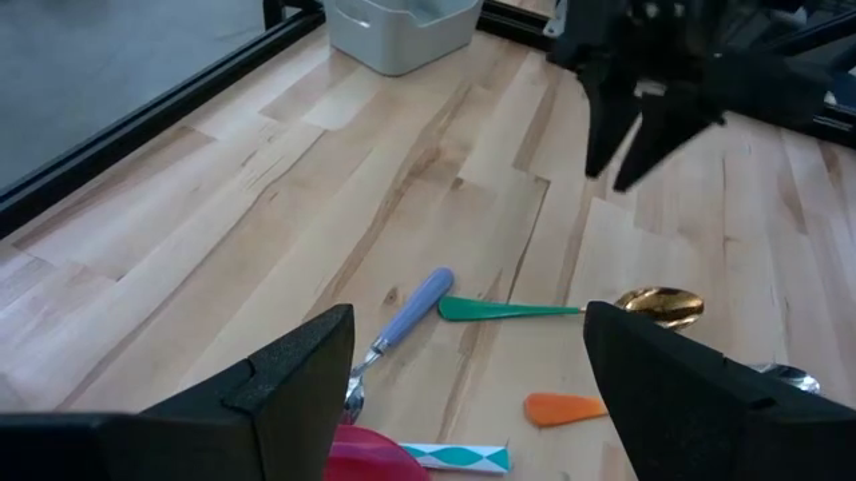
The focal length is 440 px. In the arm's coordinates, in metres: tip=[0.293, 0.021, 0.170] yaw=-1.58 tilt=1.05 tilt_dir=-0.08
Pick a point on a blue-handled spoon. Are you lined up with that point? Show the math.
Blue-handled spoon: at (407, 310)
Where the gripper would land if lowered straight down: (412, 470)
Error right in the image: about -0.006 m
Error up in the image: about 0.109 m
Image right, in the arm's axes = (cos(yaw), sin(yaw)) = (cos(-1.58), sin(-1.58)) = (-0.009, -1.000)
Image up, in the arm's axes = (-sin(yaw), cos(yaw)) = (1.000, -0.009)
Move = error right * image right + error up * image up = -0.006 * (-0.009, -1.000) + 0.109 * (1.000, -0.009) = (0.109, 0.005) m
New position = tip + move = (0.293, 0.021) + (0.109, 0.005) = (0.402, 0.026) m
Length of the move = sqrt(0.109^2 + 0.005^2) = 0.109 m
Lined up (within 0.02 m)? 0.109 >= 0.02, so no
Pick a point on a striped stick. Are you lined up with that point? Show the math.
Striped stick: at (455, 458)
Where the gripper would land if lowered straight down: (412, 470)
Error right in the image: about 0.026 m
Error up in the image: about 0.011 m
Image right, in the arm's axes = (cos(yaw), sin(yaw)) = (cos(-1.58), sin(-1.58)) = (-0.009, -1.000)
Image up, in the arm's axes = (-sin(yaw), cos(yaw)) = (1.000, -0.009)
Move = error right * image right + error up * image up = 0.026 * (-0.009, -1.000) + 0.011 * (1.000, -0.009) = (0.011, -0.026) m
New position = tip + move = (0.293, 0.021) + (0.011, -0.026) = (0.304, -0.005) m
Length of the move = sqrt(0.011^2 + (-0.026)^2) = 0.028 m
Lined up (within 0.02 m)? 0.028 >= 0.02, so no
